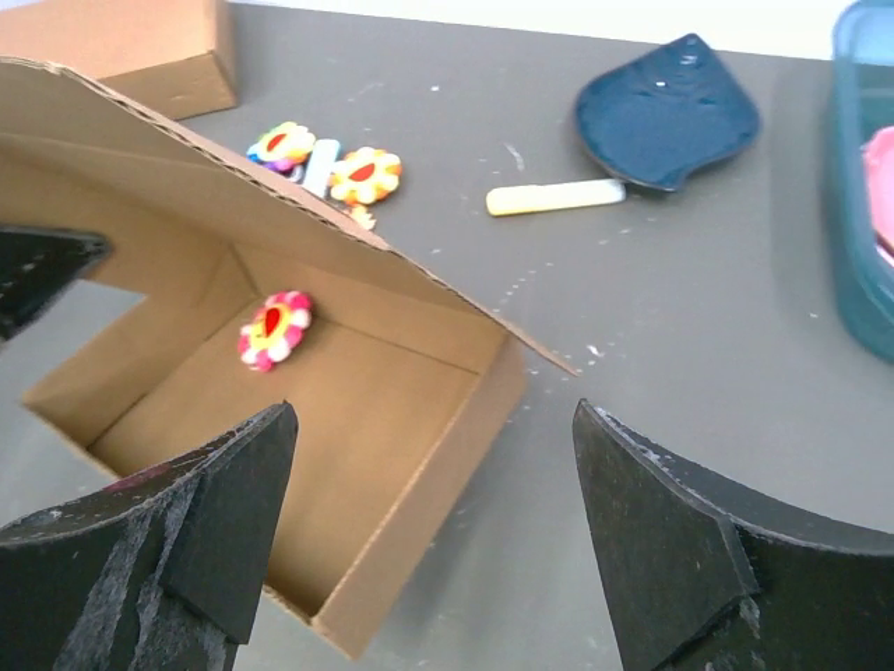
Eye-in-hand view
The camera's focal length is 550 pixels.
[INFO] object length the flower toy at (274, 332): 6.7 centimeters.
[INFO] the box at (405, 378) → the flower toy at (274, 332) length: 10.5 centimeters.
